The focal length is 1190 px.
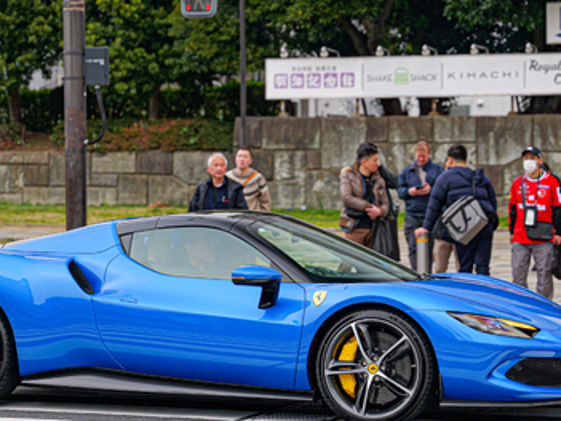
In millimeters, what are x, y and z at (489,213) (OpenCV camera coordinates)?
(2102, 32, 11907)

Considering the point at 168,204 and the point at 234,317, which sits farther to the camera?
the point at 168,204

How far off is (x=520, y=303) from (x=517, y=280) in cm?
501

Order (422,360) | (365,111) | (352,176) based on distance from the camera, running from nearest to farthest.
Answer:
1. (422,360)
2. (352,176)
3. (365,111)

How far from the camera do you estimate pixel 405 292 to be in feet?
21.5

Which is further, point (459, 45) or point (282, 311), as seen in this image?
point (459, 45)

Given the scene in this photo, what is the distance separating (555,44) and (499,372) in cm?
2616

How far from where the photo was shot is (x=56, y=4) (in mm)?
35800

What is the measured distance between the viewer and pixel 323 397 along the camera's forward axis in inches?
259

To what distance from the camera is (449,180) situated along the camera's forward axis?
12032mm

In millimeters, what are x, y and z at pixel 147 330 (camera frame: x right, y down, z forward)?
(-762, 689, 6831)

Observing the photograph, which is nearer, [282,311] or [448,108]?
[282,311]

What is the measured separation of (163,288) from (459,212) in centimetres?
551

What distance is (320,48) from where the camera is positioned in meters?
34.6

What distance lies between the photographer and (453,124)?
31.8 m

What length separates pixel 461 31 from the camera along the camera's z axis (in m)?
33.8

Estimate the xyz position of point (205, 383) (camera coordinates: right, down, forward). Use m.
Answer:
(-0.43, 0.99, 6.78)

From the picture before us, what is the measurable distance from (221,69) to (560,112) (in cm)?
941

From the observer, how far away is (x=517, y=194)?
11.6m

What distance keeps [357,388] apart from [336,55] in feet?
89.8

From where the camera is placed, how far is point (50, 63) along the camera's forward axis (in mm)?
37101

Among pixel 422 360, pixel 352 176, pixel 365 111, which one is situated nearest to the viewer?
pixel 422 360

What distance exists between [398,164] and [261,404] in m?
25.2
